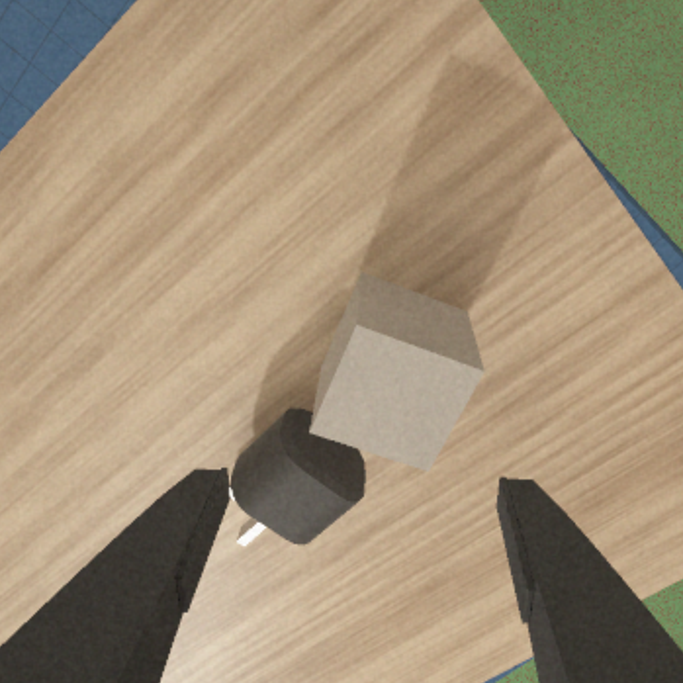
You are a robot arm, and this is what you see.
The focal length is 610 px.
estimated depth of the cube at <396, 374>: 20.0 centimetres
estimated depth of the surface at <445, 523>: 28.9 centimetres
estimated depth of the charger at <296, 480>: 23.6 centimetres
